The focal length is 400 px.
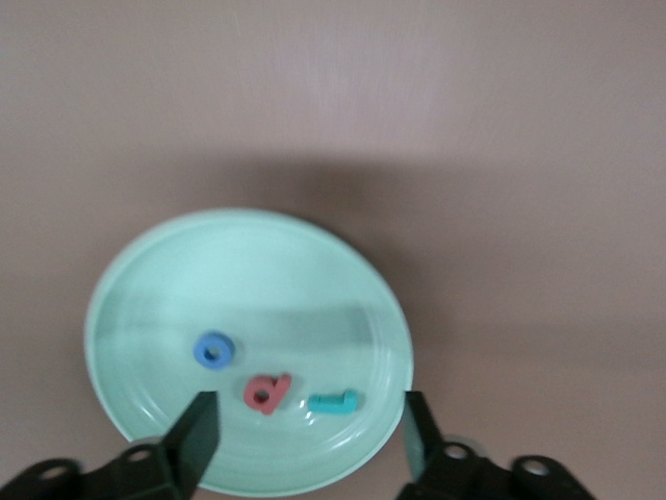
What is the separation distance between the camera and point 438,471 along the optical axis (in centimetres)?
10.2

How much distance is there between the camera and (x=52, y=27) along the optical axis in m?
0.22

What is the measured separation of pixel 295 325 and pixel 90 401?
16.4 centimetres

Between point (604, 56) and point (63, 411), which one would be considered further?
point (63, 411)

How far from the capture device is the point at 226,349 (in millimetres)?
260

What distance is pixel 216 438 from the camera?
0.15 meters

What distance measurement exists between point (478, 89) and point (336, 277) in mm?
133

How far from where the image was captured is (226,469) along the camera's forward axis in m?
0.28

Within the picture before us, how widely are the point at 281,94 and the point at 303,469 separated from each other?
0.24 m

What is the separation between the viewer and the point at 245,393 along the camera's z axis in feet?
0.88

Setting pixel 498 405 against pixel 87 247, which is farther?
pixel 498 405

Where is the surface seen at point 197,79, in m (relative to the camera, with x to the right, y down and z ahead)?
(-0.077, -0.097, 0.223)

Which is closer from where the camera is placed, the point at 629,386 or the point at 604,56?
the point at 604,56

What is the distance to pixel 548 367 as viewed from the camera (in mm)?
271

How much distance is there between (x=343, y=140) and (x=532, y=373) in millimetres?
200

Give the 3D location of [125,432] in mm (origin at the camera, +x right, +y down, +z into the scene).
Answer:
(-137, 115, 259)

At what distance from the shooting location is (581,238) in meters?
0.24

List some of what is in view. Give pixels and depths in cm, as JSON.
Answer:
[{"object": "green plate", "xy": [240, 271], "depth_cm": 24.8}]
